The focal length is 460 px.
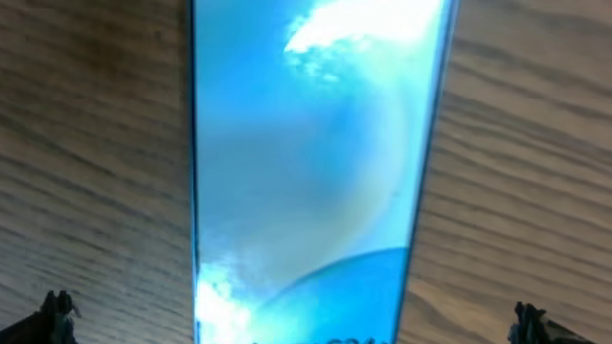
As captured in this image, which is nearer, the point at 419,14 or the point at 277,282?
the point at 419,14

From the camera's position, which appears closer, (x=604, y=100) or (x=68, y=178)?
(x=68, y=178)

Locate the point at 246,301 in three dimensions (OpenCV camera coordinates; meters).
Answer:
(-0.021, 0.045, 0.159)

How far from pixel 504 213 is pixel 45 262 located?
0.163 metres

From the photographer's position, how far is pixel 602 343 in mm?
207

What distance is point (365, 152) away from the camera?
0.146 metres

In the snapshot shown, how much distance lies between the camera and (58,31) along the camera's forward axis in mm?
126

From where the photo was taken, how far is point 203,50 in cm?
12.8

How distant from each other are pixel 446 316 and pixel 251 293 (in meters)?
0.082

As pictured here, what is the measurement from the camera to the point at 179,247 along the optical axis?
156 millimetres

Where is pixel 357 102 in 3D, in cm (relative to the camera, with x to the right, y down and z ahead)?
(1.6, -2.1, 14.0)

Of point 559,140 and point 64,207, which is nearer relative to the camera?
point 64,207

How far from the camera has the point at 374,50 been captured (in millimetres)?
135

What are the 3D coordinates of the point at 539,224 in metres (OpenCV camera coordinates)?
(0.090, 0.020, 0.178)

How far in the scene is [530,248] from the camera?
181mm

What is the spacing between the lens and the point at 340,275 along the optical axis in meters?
0.161

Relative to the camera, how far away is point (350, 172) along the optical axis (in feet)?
0.484

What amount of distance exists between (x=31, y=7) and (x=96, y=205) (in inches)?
2.38

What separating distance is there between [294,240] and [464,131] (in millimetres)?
69

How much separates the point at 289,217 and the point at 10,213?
0.290 feet

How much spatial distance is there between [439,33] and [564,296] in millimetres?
129
